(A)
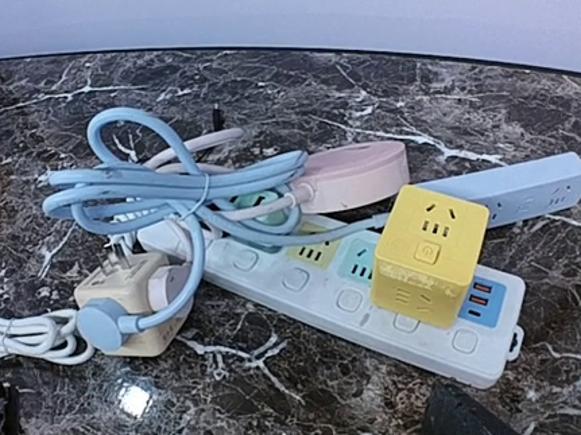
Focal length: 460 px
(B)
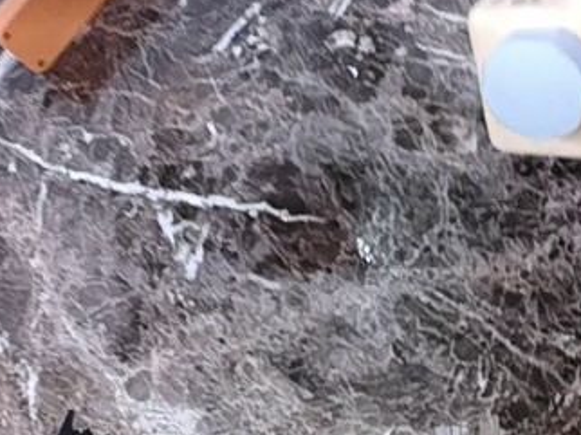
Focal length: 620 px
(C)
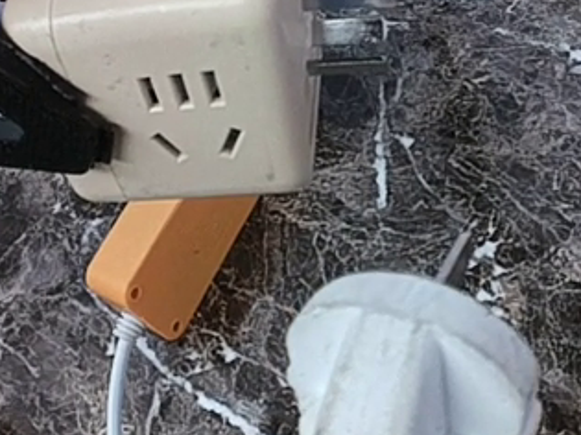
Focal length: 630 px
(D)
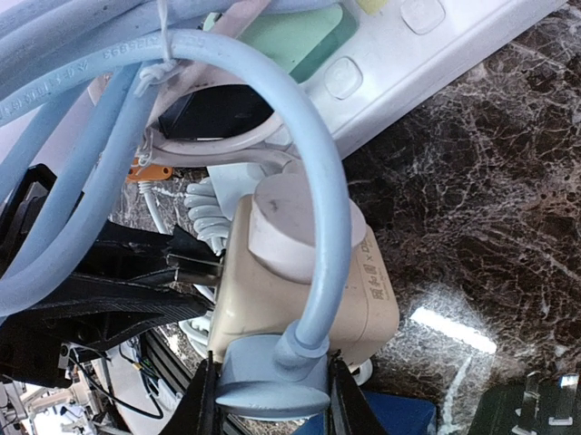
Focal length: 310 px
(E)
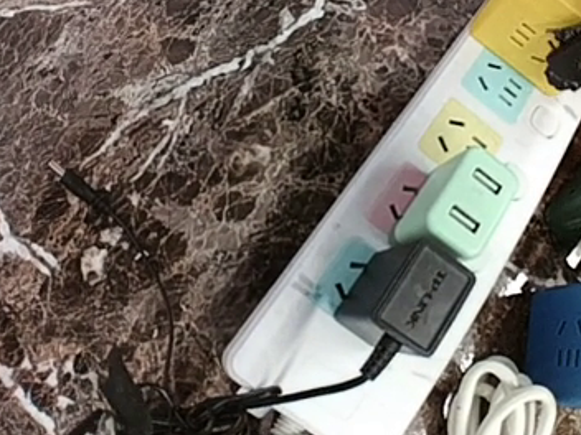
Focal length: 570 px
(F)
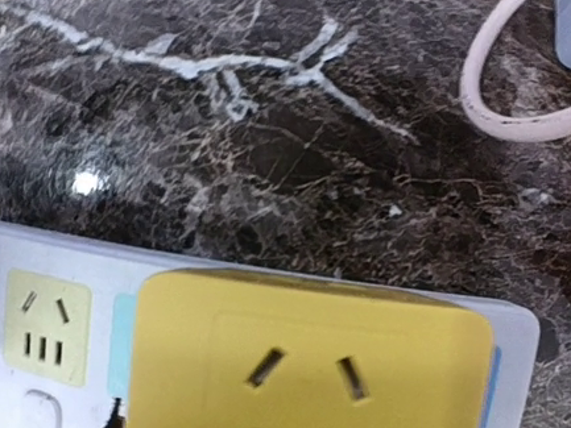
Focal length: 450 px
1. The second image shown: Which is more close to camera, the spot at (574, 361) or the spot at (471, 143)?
The spot at (574, 361).
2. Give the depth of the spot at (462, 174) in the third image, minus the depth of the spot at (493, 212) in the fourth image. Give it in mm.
191 mm.
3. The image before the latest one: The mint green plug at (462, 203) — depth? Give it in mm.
195 mm.
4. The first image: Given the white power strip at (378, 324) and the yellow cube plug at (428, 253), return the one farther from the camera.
The white power strip.
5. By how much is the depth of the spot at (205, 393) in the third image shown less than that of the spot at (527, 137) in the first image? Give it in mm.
126 mm.
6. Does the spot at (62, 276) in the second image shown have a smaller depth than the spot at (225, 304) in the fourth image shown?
No.
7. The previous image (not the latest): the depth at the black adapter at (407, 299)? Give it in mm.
182 mm.
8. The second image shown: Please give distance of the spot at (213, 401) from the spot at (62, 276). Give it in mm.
125 mm.
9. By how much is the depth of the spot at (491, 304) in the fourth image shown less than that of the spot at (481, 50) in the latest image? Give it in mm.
44 mm.
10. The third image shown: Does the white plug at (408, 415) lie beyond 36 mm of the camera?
Yes.
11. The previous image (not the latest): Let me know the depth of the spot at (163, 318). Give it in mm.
245 mm.
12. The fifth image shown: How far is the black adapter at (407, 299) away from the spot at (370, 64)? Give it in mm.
150 mm.
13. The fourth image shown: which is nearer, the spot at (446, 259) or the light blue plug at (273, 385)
The light blue plug at (273, 385).
